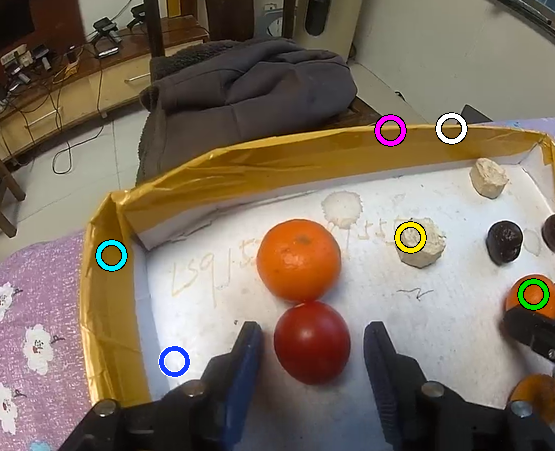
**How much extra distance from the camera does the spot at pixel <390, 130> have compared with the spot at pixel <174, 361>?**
The spot at pixel <390, 130> sits 2.4 cm further back.

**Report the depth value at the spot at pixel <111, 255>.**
I'd say 10.8 cm.

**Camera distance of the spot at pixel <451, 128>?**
Approximately 15.0 cm.

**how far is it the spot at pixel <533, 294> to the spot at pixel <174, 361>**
I'd say 17.9 cm.

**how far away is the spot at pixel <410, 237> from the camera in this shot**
Close to 13.6 cm.

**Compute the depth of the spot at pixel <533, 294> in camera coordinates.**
I'd estimate 11.6 cm.

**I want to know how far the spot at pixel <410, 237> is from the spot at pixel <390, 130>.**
approx 5.4 cm

